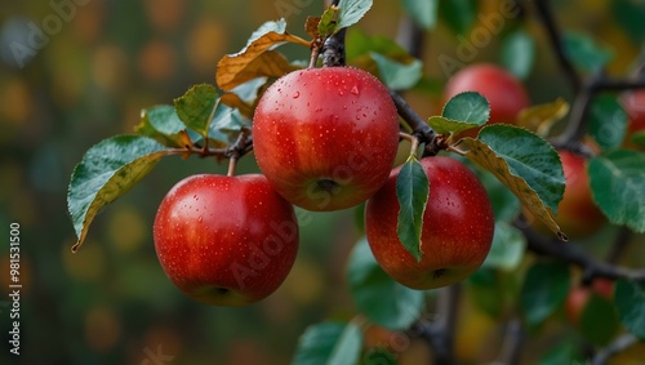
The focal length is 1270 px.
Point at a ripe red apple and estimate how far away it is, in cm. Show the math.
Pixel: (325, 137)
Opposite edges: (258, 164), (395, 108)
Size in the image = sqrt((395 - 258)**2 + (164 - 108)**2) = 148 px
Actual size ~ 7.2 cm
Distance = focal length * actual size / size in the image = 1270 * 7.2 / 148 = 61.8 cm
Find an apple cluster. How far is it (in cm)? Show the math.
Pixel: (316, 173)
Opposite edges: (156, 222), (468, 170)
Size in the image = sqrt((468 - 156)**2 + (222 - 170)**2) = 316 px
Actual size ~ 16.4 cm
Distance = focal length * actual size / size in the image = 1270 * 16.4 / 316 = 65.9 cm
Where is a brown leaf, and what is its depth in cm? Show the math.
Pixel: (511, 182)
Opposite edges: (463, 138), (568, 239)
Size in the image = sqrt((568 - 463)**2 + (239 - 138)**2) = 146 px
Actual size ~ 7.3 cm
Distance = focal length * actual size / size in the image = 1270 * 7.3 / 146 = 63.5 cm
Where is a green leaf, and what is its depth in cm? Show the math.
Pixel: (109, 176)
Opposite edges: (71, 217), (147, 137)
Size in the image = sqrt((147 - 71)**2 + (217 - 137)**2) = 110 px
Actual size ~ 6.0 cm
Distance = focal length * actual size / size in the image = 1270 * 6.0 / 110 = 69.3 cm
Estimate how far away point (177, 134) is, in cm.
71.3
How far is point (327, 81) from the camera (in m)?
0.623
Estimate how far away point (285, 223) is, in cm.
67.3
